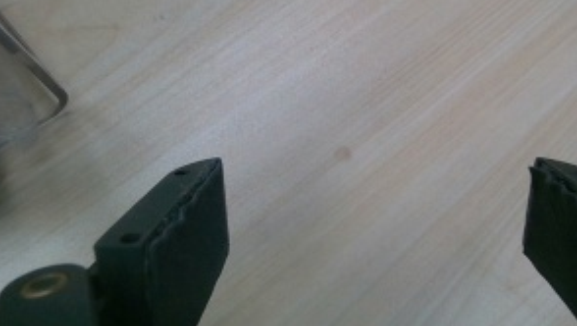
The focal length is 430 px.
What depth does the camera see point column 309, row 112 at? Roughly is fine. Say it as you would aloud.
sixteen centimetres
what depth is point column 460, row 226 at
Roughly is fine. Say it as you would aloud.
sixteen centimetres
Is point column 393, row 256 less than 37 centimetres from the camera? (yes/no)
yes
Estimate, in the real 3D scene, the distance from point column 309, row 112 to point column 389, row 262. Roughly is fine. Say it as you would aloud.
six centimetres
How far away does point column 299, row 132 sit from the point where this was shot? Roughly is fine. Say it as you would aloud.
sixteen centimetres
